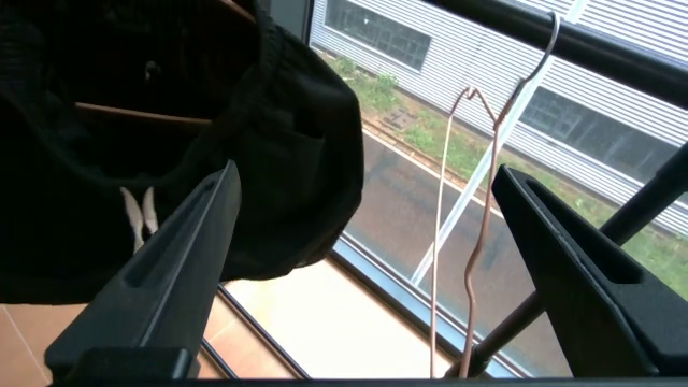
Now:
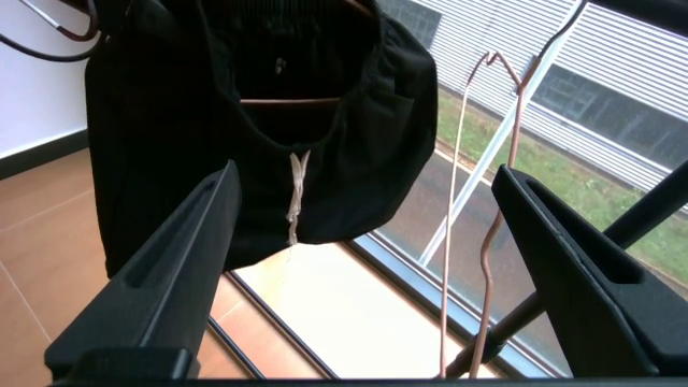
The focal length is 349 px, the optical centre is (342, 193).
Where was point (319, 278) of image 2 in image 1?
[312, 296]
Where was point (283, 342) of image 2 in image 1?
[275, 362]
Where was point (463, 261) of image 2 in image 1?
[456, 279]
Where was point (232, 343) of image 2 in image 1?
[223, 363]
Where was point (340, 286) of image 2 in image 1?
[333, 304]
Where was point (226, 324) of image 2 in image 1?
[217, 344]
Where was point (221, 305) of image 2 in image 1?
[213, 325]
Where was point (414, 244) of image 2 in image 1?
[406, 263]
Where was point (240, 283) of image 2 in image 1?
[231, 301]
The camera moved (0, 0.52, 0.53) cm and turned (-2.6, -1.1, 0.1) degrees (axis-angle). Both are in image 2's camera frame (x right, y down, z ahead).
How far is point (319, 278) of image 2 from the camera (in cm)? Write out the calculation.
In image 1: (312, 296)
Lens distortion: small
Without the rotation = (312, 296) rotated by (2.6, 1.1, -0.1) degrees = (319, 279)
Disparity in y = 279 - 278 = 1 px, too small to triangulate
Estimated depth: about 118.4 cm
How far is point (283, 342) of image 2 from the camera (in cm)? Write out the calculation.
In image 1: (275, 362)
Lens distortion: small
Without the rotation = (275, 362) rotated by (2.6, 1.1, -0.1) degrees = (283, 342)
Disparity in x = 283 - 283 = 0 px, too small to triangulate
Estimated depth: about 104.9 cm
